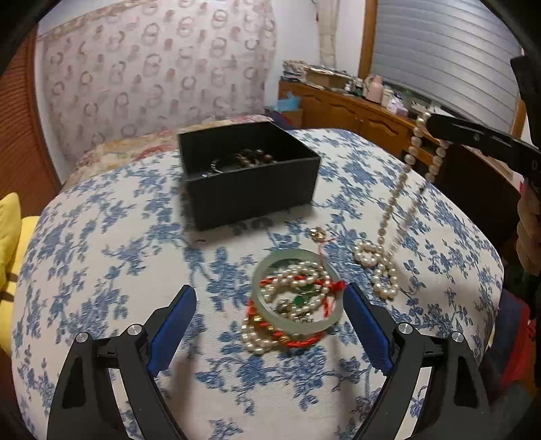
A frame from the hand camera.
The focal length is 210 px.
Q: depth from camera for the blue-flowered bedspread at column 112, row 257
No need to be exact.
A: Close to 0.16 m.
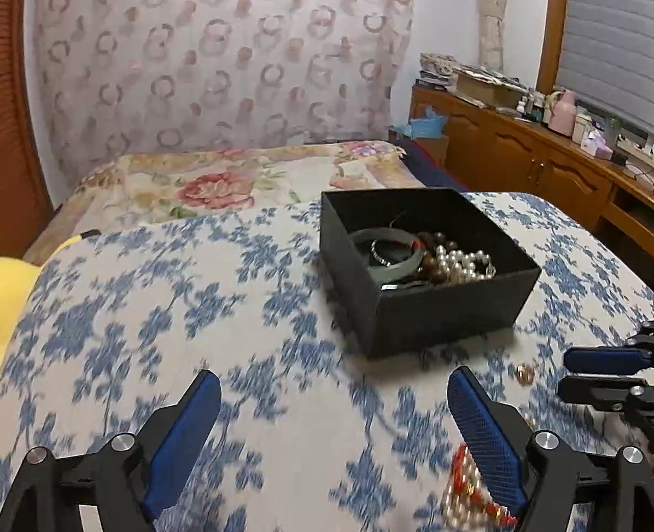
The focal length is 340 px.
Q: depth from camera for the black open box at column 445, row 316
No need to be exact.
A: Close to 0.20 m.
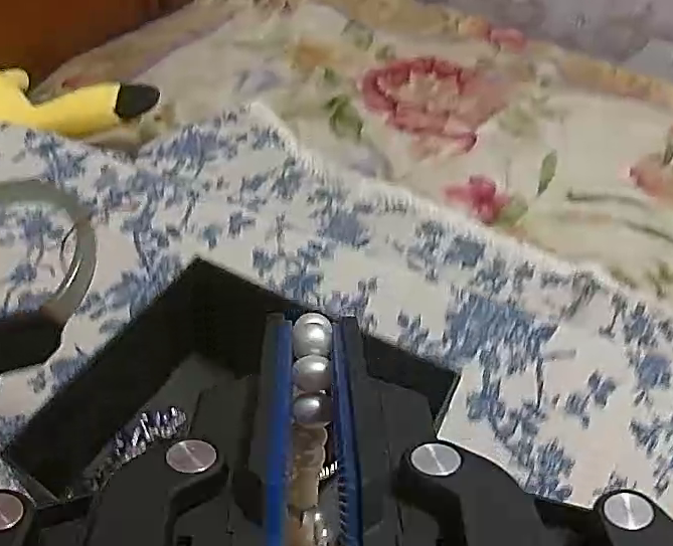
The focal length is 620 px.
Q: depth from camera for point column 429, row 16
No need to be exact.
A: Close to 1.27 m.
